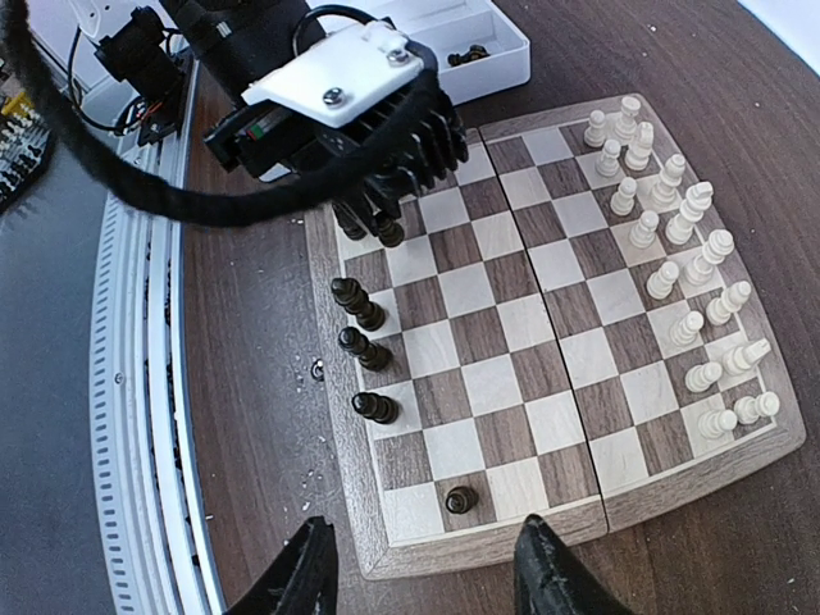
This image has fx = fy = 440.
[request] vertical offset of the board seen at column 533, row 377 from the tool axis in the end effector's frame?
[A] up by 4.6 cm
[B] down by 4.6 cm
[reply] [B] down by 4.6 cm
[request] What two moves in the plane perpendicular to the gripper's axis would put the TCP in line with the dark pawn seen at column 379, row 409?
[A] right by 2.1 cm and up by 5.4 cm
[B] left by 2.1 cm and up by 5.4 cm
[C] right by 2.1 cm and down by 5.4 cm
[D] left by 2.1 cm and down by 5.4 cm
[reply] [D] left by 2.1 cm and down by 5.4 cm
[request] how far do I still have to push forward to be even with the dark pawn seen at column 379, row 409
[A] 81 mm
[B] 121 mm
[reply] [B] 121 mm
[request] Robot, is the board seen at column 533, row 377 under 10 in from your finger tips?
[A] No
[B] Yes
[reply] [B] Yes
